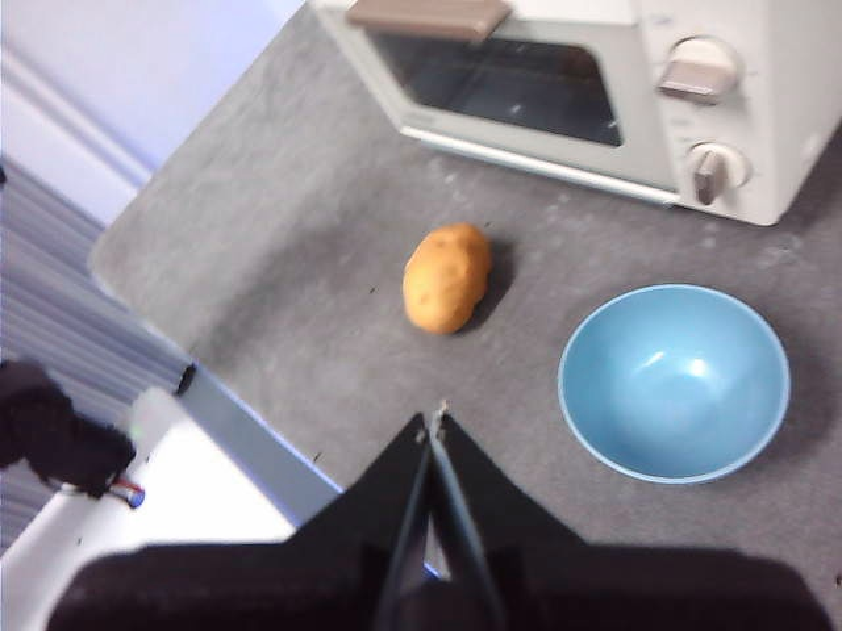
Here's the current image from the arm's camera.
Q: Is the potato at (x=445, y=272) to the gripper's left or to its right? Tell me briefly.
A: Right.
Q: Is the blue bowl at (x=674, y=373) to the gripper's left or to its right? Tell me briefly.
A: Right.
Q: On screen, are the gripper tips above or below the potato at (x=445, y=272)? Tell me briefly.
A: In the photo, the gripper tips are below the potato at (x=445, y=272).
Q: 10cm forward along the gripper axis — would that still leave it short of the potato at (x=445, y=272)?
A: yes
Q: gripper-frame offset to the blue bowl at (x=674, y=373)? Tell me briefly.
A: It's 15.9cm right, 10.5cm down and 23.2cm forward.
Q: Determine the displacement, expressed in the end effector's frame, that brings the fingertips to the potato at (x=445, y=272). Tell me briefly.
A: Shift 1.1cm right, 6.1cm down and 31.5cm forward.
